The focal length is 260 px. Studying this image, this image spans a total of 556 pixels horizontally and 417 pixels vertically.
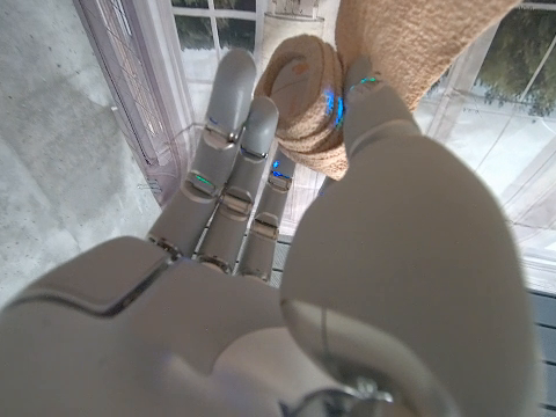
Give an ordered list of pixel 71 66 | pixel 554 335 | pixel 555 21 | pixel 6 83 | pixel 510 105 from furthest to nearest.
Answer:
pixel 554 335, pixel 71 66, pixel 6 83, pixel 510 105, pixel 555 21

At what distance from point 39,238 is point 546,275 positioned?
1297mm

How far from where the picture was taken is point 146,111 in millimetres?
662

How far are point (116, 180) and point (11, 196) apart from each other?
0.342 m

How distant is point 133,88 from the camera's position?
62.0 centimetres

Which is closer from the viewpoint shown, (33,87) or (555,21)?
(555,21)

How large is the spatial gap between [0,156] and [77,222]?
10.19 inches

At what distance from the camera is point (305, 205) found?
68.1 centimetres

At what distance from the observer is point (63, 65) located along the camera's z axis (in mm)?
612

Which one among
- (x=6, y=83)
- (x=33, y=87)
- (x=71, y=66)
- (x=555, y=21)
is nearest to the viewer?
(x=555, y=21)

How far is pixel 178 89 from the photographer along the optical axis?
61.7 cm

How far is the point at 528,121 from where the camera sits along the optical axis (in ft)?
1.463

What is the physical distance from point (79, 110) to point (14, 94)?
0.164 m

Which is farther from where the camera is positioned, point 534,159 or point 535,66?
point 534,159

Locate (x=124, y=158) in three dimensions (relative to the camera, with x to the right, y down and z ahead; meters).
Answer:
(-0.541, -0.163, 0.892)

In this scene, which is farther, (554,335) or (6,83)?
(554,335)

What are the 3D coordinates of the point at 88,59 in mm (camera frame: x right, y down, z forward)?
(-507, -367, 682)

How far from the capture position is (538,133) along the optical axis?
45.5 centimetres

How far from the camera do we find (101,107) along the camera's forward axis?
752 millimetres

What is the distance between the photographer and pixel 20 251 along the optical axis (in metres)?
0.567

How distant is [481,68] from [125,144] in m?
0.970

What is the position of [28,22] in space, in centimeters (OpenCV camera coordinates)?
(-51.5, -35.3, 52.4)

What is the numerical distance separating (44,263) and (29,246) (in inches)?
2.65
